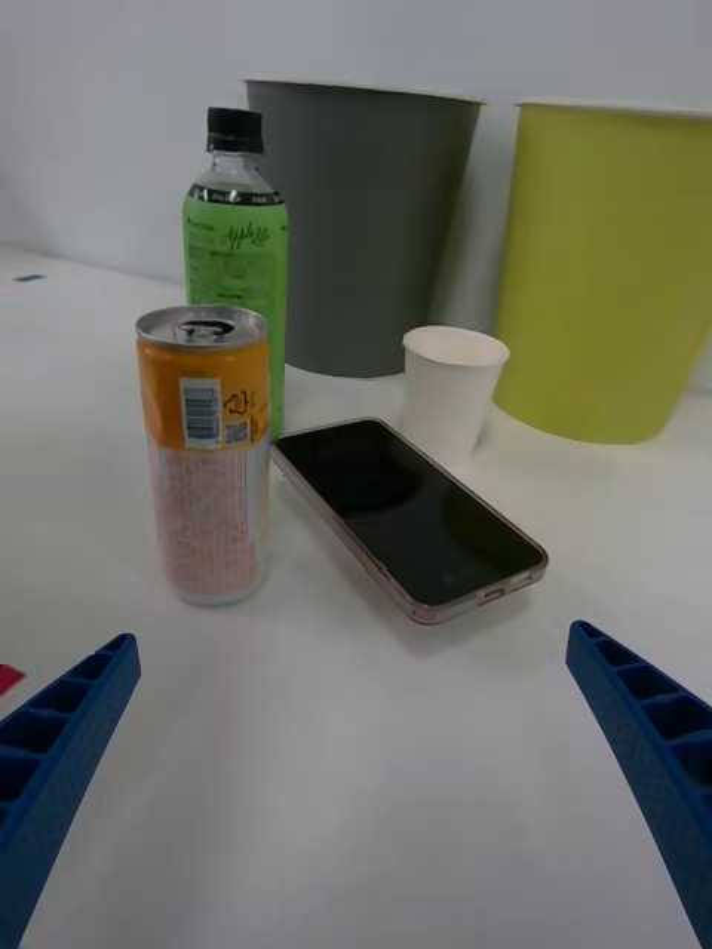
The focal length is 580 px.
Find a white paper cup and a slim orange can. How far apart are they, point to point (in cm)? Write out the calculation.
White paper cup: at (451, 392), depth ~ 37.8 cm
Slim orange can: at (203, 451), depth ~ 23.3 cm
Gap across the image ~ 13.1 cm
Depth gap = 37.8 - 23.3 = 14.5 cm
Distance = sqrt(gap across the image**2 + depth gap**2) = sqrt(13.1**2 + 14.5**2) = 19.5 cm
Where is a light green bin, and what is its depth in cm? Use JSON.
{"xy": [607, 267], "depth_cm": 39.7}
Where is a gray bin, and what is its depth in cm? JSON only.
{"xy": [371, 221], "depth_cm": 46.1}
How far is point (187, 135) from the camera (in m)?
0.67
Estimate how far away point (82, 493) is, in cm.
35.4
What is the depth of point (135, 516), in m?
0.34
